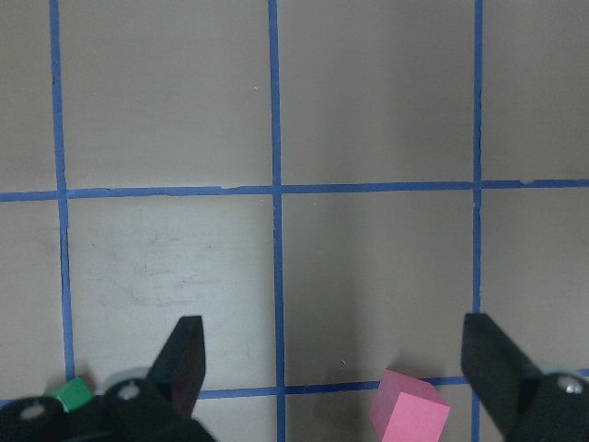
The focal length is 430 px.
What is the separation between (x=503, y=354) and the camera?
0.377 ft

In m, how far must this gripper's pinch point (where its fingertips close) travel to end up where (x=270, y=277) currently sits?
0.344

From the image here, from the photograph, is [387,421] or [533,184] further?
[533,184]

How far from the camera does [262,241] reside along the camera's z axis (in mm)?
495

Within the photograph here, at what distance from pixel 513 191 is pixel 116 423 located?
0.523 m

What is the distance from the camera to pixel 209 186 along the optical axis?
487mm

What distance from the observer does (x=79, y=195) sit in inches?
18.74

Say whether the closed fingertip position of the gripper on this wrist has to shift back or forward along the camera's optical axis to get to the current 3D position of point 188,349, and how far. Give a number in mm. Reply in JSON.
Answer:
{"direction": "back", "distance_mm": 34}

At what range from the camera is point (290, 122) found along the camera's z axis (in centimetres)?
49.0

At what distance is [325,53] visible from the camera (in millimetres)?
488

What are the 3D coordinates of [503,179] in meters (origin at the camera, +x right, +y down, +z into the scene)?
(0.241, -0.048, 0.514)

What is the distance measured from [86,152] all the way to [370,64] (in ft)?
1.094

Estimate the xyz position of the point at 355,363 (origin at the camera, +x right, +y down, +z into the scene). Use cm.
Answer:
(6.4, 17.2, 51.3)

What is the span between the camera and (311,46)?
486 mm

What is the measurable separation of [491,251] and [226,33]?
1.310 ft

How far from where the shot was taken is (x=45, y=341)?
1.583 ft

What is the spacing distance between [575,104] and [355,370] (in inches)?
16.33

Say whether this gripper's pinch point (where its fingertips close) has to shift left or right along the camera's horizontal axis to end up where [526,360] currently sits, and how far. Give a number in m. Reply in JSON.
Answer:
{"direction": "right", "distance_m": 0.047}

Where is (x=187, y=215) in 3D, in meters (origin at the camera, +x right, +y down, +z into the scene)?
(-0.130, -0.005, 0.487)

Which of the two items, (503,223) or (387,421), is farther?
(503,223)

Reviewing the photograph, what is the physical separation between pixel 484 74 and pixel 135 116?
1.323 feet

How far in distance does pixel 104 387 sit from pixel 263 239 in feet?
0.813

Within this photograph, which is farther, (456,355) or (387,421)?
(456,355)

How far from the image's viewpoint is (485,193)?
0.513 m

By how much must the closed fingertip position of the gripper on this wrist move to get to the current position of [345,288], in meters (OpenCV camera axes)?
(0.040, 0.043, 0.347)
